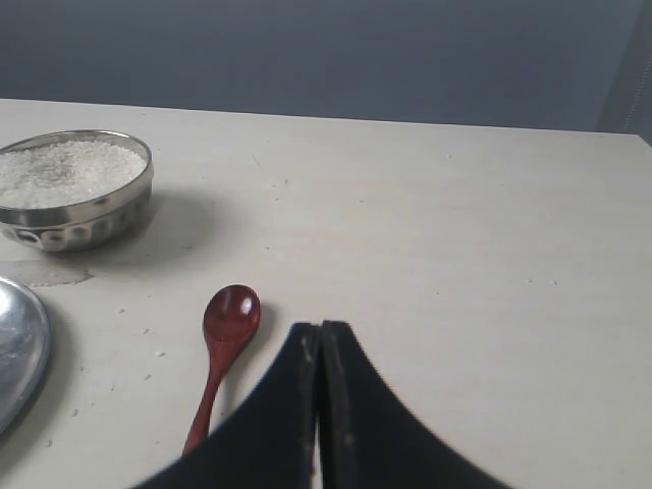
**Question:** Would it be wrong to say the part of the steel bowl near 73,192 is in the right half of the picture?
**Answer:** yes

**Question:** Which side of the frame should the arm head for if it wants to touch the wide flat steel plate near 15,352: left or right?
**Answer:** left

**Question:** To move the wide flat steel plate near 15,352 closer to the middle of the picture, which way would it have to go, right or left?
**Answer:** right

